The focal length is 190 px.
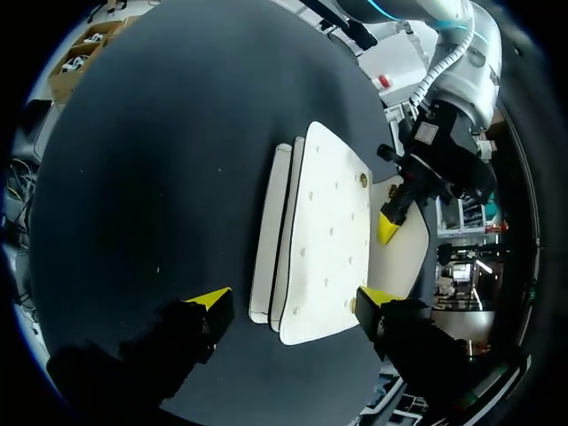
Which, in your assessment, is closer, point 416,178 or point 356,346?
point 416,178

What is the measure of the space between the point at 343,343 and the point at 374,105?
0.64 metres

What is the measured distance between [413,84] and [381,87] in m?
0.66

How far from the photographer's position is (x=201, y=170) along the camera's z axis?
0.15m

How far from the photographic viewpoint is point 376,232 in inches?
9.07

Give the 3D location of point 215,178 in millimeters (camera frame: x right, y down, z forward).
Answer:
(-72, -38, 156)

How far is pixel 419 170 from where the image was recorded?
0.518 feet

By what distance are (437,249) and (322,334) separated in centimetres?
161.2

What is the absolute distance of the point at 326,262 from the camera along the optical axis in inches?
6.03

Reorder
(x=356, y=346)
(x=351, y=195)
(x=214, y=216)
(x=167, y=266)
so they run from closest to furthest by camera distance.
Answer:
(x=167, y=266)
(x=214, y=216)
(x=351, y=195)
(x=356, y=346)

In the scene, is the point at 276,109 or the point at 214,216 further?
the point at 276,109

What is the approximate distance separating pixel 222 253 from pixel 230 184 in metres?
0.06

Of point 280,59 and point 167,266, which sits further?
point 280,59

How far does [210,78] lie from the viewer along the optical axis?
0.490 ft

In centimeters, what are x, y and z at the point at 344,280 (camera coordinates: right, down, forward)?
(4.8, 5.7, 17.0)

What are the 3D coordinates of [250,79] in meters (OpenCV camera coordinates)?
(-0.056, -0.180, 0.184)

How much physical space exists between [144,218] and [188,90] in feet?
0.44

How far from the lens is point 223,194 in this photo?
160 millimetres

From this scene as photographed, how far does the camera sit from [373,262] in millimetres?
228

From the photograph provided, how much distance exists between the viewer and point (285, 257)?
13.0 cm

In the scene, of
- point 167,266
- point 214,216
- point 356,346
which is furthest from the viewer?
point 356,346

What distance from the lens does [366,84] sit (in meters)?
0.47

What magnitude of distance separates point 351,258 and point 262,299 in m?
0.10
